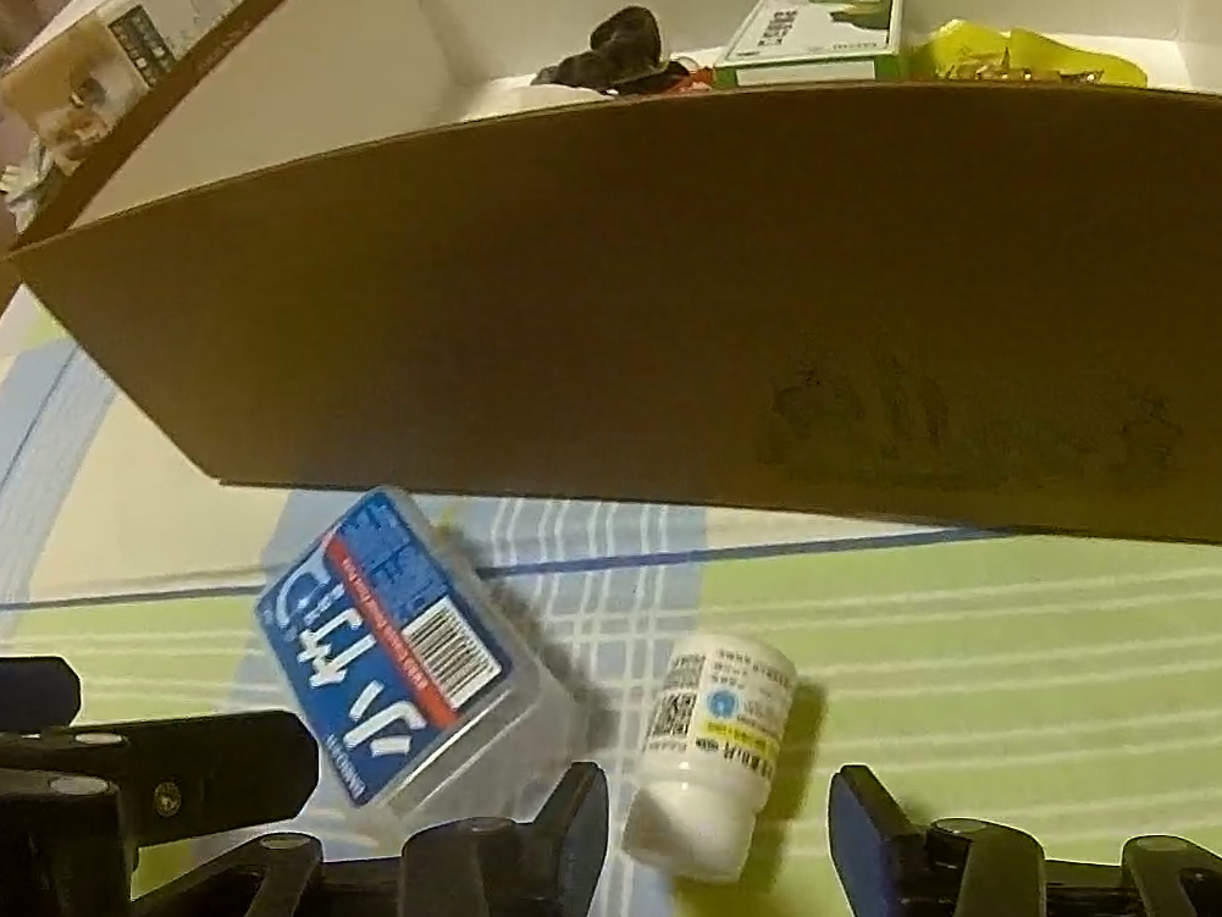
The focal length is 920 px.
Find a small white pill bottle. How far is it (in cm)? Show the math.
Location: (718, 749)
Opposite edges: (674, 878), (744, 640)
Apparent size = √((744 − 674)² + (878 − 640)²) = 248 px
Real size ≈ 5.0 cm
Distance from the camera = focal length × real size ÷ apparent size = 920 × 5.0 ÷ 248 = 18.5 cm
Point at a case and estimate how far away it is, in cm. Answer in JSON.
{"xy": [407, 663], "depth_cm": 19.5}
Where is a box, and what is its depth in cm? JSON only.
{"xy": [718, 296], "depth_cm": 16.4}
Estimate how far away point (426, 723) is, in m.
0.186
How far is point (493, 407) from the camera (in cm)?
21.4
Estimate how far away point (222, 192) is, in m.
0.160
